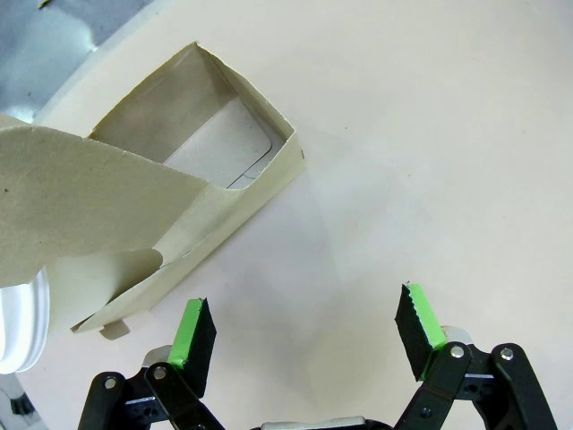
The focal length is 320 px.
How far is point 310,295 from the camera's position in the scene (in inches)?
9.28

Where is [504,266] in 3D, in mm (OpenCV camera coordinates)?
(174, 37, 216)

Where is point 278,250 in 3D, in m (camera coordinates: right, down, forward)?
(-0.005, 0.023, 0.241)

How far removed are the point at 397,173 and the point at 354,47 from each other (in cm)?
11.3

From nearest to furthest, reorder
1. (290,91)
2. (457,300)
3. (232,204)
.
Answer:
(232,204) → (457,300) → (290,91)

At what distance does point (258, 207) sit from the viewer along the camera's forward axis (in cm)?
23.5

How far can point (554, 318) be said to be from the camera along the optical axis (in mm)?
205

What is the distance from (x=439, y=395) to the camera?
0.071m

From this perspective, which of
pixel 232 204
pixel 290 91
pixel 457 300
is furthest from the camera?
pixel 290 91

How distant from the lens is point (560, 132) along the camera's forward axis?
0.213 metres

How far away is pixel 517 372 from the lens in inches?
2.91

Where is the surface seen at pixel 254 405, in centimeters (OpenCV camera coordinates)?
(-2.6, 15.2, 23.6)

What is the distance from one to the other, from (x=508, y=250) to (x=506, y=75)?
15.5cm

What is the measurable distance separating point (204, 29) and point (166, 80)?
4.94 inches

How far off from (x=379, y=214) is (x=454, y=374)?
0.163 metres

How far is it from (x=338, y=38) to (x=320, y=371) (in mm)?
273

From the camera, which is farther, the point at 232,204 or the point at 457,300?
the point at 457,300

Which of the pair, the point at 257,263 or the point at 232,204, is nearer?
the point at 232,204

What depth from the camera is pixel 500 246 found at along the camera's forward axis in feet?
0.715

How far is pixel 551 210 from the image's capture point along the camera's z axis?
212 millimetres

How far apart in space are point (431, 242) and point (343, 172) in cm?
8.5

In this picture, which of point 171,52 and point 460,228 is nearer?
point 460,228

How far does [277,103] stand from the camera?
0.813 feet
